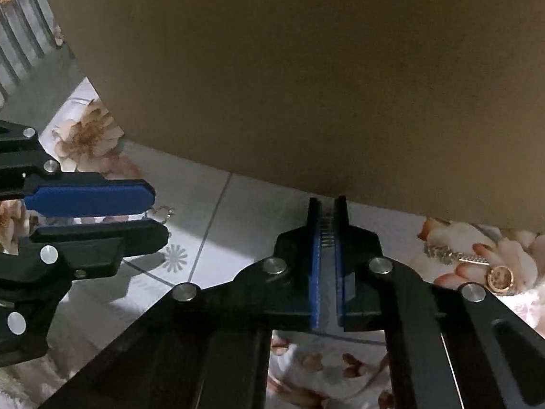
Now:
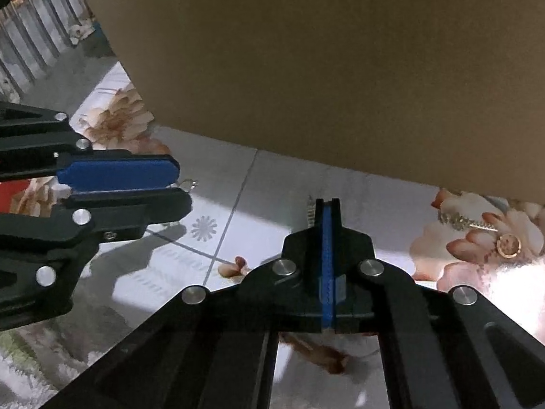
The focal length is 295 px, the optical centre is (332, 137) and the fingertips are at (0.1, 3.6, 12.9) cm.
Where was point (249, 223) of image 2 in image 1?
[220, 254]
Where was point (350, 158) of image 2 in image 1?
[331, 183]
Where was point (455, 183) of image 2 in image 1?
[444, 213]
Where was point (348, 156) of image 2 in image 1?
[330, 181]
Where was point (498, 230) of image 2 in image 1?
[490, 263]
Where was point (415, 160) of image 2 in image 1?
[404, 184]
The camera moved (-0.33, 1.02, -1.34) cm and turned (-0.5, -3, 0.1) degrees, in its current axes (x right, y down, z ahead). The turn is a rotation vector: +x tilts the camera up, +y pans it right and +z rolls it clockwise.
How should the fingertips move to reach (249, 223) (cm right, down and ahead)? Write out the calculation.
Same point in image 1: (220, 254)
Lens distortion: too large to triangulate
Estimated depth: about 13.3 cm
Right of the camera: about -4.0 cm
Down from the camera: about 4.1 cm
Offset = (right, down, depth) - fingertips = (-4.0, 4.1, 13.3) - (0.1, 3.6, 12.9) = (-4.1, 0.5, 0.4) cm
Between the fingers? maybe
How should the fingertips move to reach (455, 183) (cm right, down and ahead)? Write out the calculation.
Same point in image 1: (444, 213)
Lens distortion: small
With the camera's turn undone = (444, 213) rotated by (0.5, 3, -0.1) degrees = (462, 212)
Parallax in y = 212 - 183 = 29 px
Pixels from centre = 212 - 137 = 75 px
Depth = (focal length * move down - pixels from centre * move ahead) / parallax = (295 * 1.02 - 75 * (-1.34)) / 29 = (300.9 - (-100.5)) / 29 = 401.4 / 29 = 13.8 cm
Right of the camera: about 6.2 cm
Down from the camera: about 2.3 cm
Offset = (right, down, depth) - fingertips = (6.2, 2.3, 13.8) - (0.1, 3.6, 12.9) = (6.1, -1.3, 0.9) cm
Between the fingers? no
